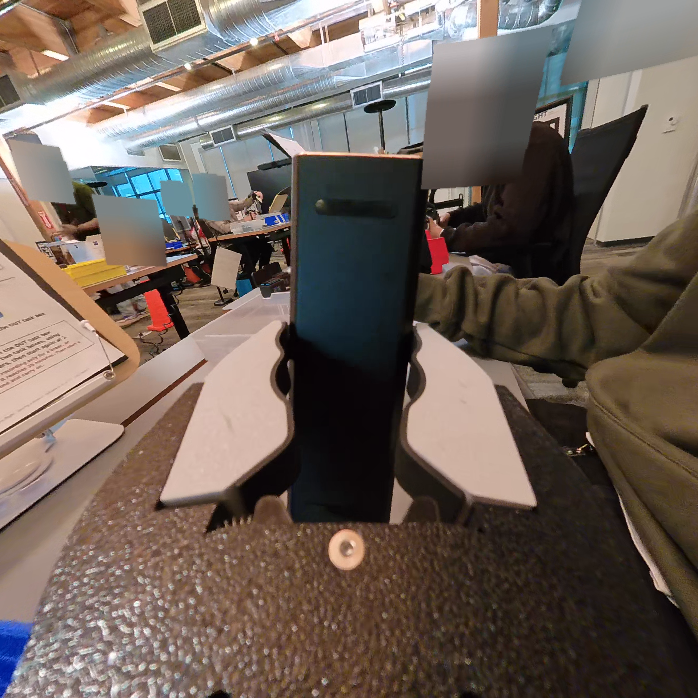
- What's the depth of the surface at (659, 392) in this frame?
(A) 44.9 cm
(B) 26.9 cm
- B
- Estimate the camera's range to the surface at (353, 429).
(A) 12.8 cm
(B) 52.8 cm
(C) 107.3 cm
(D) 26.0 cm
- A
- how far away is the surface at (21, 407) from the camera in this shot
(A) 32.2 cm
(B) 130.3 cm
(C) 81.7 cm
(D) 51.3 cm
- A
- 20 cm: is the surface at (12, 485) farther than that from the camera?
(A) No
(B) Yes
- B
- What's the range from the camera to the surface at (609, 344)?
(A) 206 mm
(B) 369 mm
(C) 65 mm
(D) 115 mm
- B
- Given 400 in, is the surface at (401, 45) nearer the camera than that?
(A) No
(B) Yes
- B
